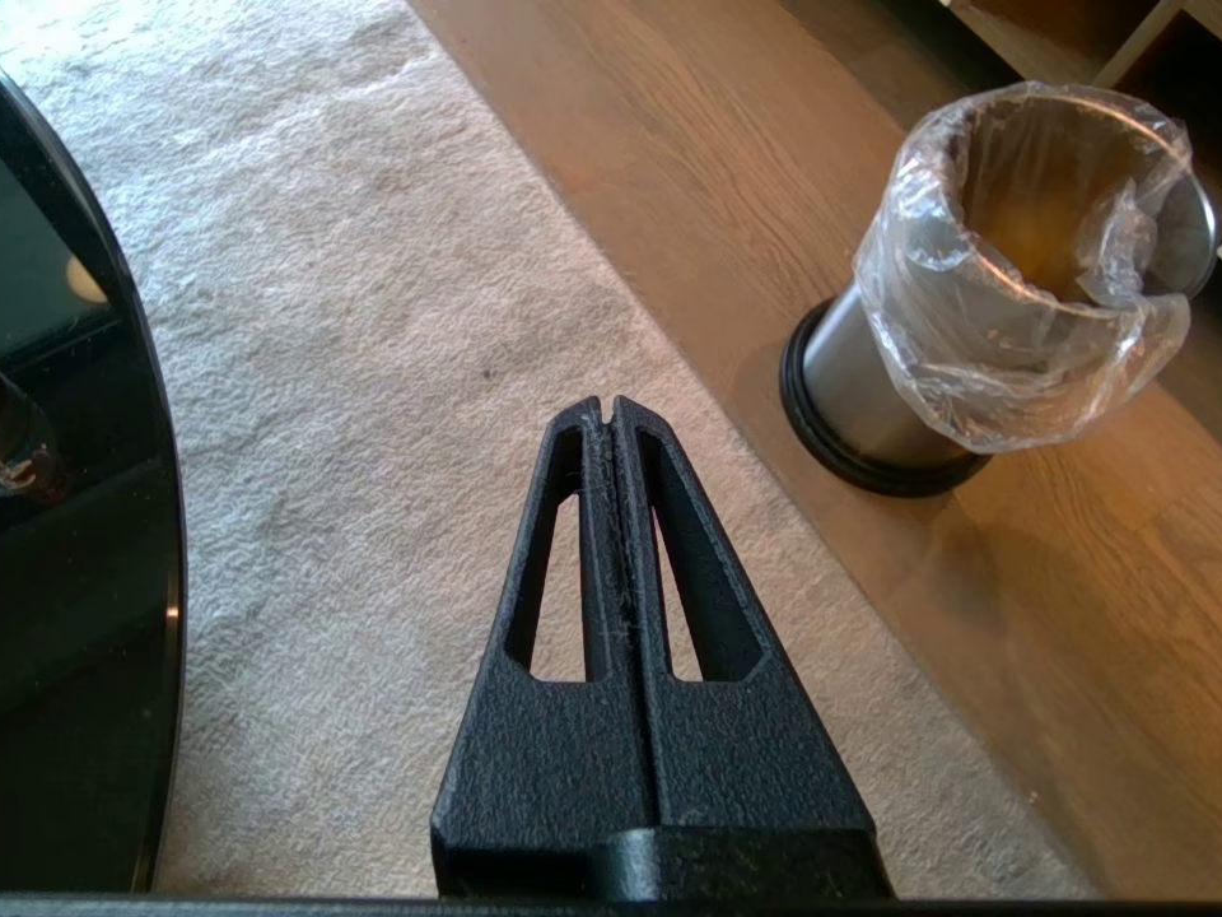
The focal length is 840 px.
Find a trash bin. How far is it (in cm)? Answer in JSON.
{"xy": [1007, 320], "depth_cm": 54.0}
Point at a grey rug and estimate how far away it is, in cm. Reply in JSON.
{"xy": [390, 303], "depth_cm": 85.9}
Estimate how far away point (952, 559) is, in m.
0.78
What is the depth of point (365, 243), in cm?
88.6
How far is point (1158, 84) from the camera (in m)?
0.81
